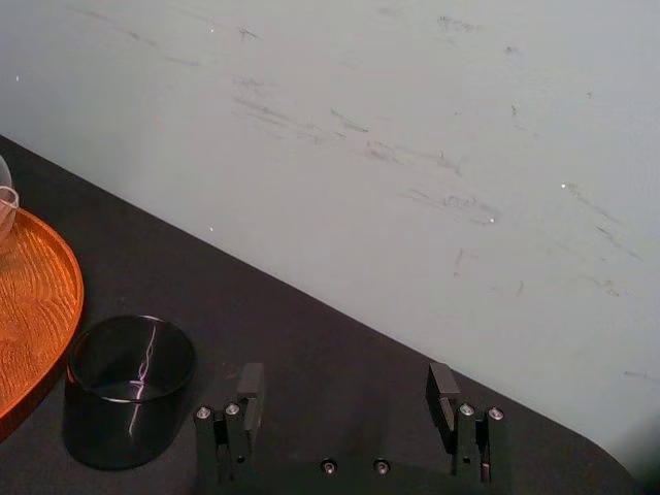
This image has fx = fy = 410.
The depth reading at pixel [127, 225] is 43.4 centimetres.
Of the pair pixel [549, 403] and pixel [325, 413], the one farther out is pixel [549, 403].
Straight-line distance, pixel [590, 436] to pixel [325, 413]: 29.0 centimetres.
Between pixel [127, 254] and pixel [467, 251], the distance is 32.5 centimetres.
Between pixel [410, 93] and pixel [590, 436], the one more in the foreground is pixel [410, 93].
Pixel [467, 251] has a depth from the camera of 37.9 centimetres.
